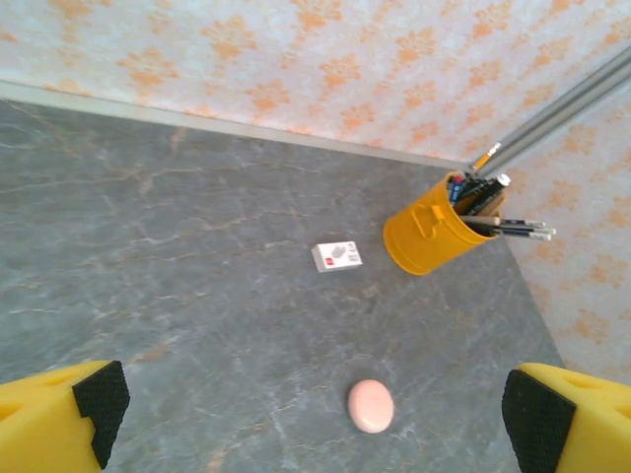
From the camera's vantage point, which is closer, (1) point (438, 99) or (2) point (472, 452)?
(2) point (472, 452)

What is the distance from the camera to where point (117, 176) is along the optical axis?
1.234 ft

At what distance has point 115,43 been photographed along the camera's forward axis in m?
0.375

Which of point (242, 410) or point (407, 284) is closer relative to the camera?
point (242, 410)

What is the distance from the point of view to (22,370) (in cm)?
27.4

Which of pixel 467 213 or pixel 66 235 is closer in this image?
pixel 66 235

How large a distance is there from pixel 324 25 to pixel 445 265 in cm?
35.7

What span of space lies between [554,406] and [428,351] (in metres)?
0.424

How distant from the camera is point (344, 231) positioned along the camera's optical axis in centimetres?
49.5

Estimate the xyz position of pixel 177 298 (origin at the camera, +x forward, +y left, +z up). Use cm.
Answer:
(35.2, 12.1, -5.5)

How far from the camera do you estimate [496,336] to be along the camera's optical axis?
1.798 feet

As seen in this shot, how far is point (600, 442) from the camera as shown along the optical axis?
0.204 feet

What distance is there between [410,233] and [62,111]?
401 mm

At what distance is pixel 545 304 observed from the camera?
2.236ft

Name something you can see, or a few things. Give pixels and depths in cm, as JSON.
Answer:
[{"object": "yellow pencil cup", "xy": [431, 235], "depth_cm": 45.6}, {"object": "small white box", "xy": [337, 256], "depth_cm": 44.9}, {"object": "pink case", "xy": [371, 405], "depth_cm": 37.8}, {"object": "table", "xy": [177, 246], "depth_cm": 37.4}]

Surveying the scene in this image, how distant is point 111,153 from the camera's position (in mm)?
385

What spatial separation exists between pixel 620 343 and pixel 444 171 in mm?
378

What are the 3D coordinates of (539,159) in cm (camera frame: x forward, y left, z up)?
(69.2, -41.2, 14.1)
